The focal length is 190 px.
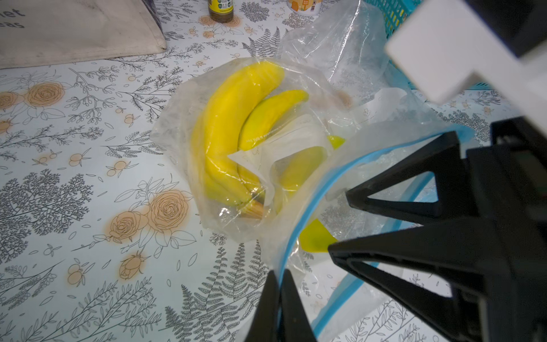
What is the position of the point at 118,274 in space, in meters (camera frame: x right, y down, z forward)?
(-0.148, 0.092, 0.181)

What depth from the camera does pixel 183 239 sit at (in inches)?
7.89

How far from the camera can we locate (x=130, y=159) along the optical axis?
0.226 metres

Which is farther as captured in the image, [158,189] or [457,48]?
[158,189]

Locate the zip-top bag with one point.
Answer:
(177, 127)

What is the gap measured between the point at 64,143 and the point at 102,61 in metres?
0.130

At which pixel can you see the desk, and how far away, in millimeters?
(73, 148), 221 millimeters

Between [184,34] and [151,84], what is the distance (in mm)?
115

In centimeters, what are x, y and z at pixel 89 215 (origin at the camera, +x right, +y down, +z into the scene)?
(-19.2, 4.4, 19.6)

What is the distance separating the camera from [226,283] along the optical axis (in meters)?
0.190

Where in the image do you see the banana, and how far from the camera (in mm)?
(225, 118), 185 mm

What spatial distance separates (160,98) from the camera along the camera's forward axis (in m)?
0.267

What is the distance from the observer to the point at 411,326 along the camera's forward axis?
0.653ft

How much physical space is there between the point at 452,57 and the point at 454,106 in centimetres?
41.2

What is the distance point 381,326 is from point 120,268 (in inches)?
10.33

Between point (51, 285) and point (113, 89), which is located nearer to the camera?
point (51, 285)

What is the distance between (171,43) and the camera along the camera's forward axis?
31.3cm

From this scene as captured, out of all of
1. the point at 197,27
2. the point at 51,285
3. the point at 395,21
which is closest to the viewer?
the point at 51,285

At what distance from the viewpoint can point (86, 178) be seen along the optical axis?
0.690 ft

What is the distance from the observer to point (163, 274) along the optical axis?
0.186 m
